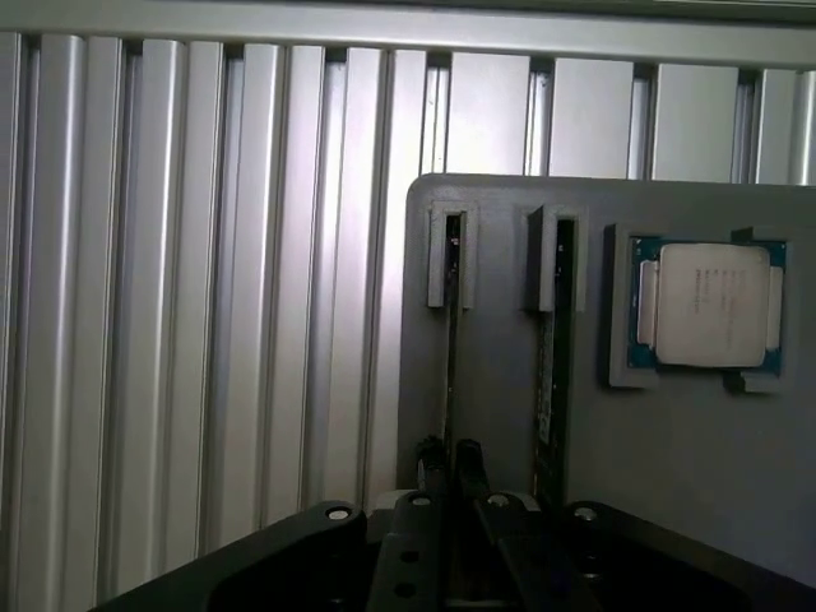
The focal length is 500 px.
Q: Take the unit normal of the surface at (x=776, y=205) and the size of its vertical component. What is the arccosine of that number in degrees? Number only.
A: 3
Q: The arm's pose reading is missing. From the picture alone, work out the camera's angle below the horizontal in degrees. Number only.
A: 89
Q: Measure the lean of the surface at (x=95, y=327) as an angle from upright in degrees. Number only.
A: 90
